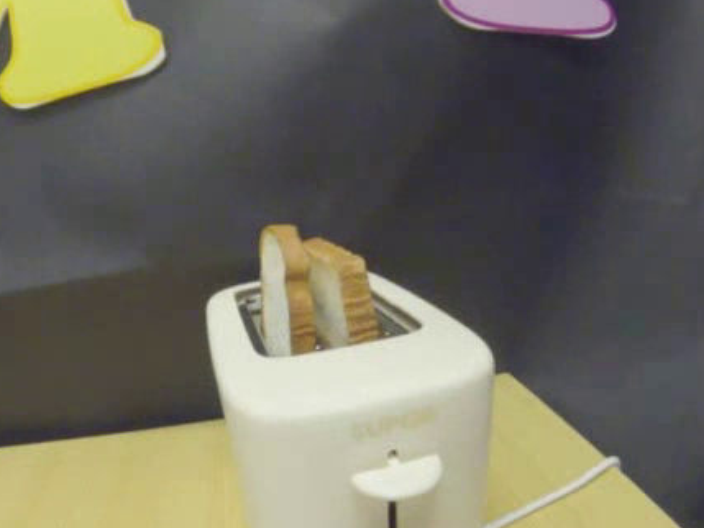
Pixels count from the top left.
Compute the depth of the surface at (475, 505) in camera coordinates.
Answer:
About 230 mm
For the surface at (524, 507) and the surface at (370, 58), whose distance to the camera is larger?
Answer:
The surface at (370, 58)
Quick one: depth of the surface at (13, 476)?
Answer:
About 376 mm
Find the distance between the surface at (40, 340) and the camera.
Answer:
About 418 mm
